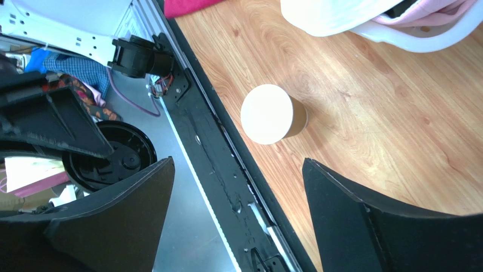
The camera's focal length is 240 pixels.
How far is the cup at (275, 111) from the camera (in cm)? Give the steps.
Physical size ≈ 8.6 cm
Edges: (254, 141), (288, 94)
Size in the image = sqrt((288 - 254)^2 + (141 - 94)^2) = 58 px
Distance from the camera = focal length * physical size / size in the image = 240 * 8.6 / 58 = 35.6 cm
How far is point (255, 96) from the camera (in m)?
0.37
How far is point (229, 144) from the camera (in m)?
0.53
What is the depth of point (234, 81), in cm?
51.4
